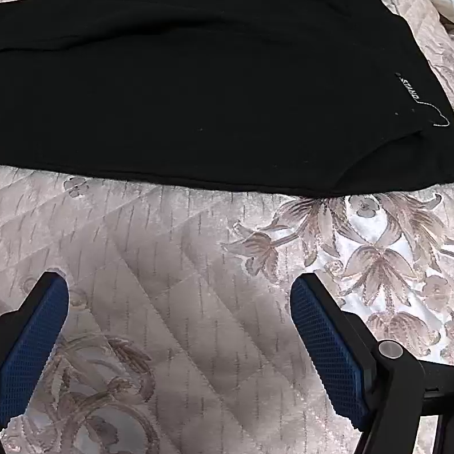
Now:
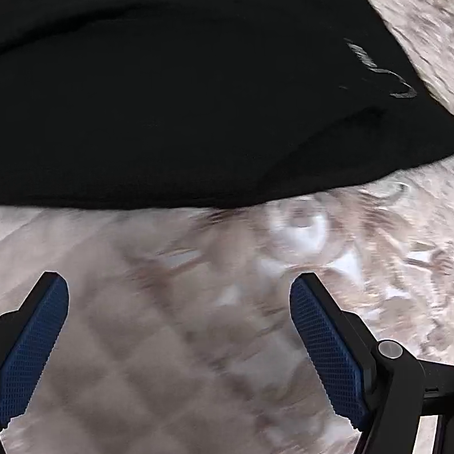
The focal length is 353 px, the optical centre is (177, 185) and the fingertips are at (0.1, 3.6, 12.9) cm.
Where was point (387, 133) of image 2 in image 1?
[428, 153]
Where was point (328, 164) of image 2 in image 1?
[386, 172]
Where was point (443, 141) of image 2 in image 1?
out of view
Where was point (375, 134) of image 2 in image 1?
[419, 153]
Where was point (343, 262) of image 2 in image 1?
[397, 245]
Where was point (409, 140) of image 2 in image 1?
[444, 160]
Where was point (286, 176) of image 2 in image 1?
[356, 178]
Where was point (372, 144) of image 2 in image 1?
[417, 160]
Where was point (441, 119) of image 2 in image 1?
out of view
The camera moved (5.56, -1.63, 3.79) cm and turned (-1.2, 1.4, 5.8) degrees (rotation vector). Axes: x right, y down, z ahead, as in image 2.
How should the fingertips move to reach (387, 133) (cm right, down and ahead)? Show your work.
Same point in image 1: (428, 153)
Lens distortion: too large to triangulate
Estimated depth ~ 17.8 cm
Right of the camera ~ 12.3 cm
Down from the camera ~ -3.0 cm
Offset = (right, down, depth) - fingertips = (12.3, -3.0, 17.8) - (0.1, 3.6, 12.9) = (12.2, -6.6, 4.9) cm
Would the fingertips close on that exact spot? no
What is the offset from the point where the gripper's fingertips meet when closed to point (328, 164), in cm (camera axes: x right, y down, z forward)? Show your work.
Same point in image 1: (386, 172)
Lens distortion: too large to triangulate
Estimated depth ~ 16.8 cm
Right of the camera ~ 7.7 cm
Down from the camera ~ -1.1 cm
Offset = (right, down, depth) - fingertips = (7.7, -1.1, 16.8) - (0.1, 3.6, 12.9) = (7.6, -4.7, 3.9) cm
Would the fingertips close on that exact spot? no
